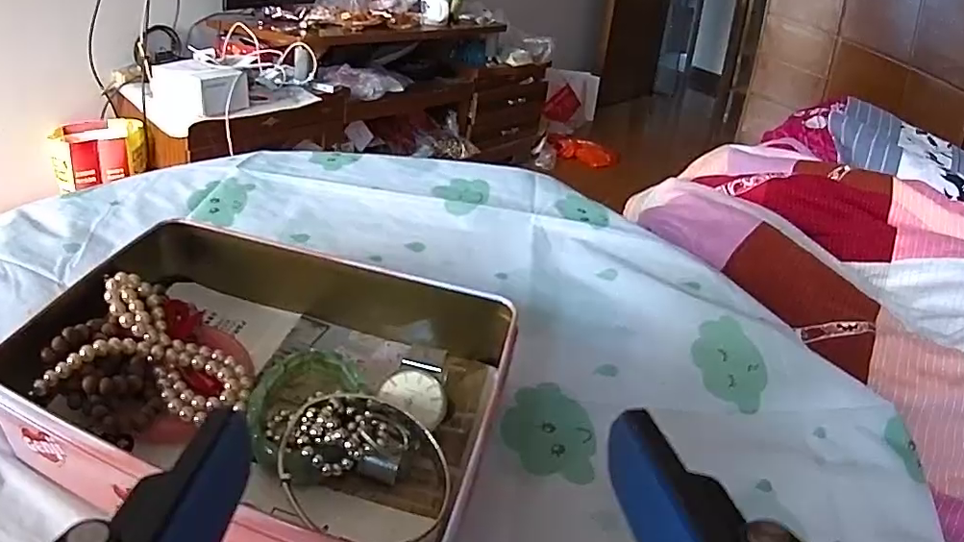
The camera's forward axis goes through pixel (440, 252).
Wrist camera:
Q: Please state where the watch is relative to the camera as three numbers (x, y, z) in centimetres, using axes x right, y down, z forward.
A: -0.3, 5.5, 24.3
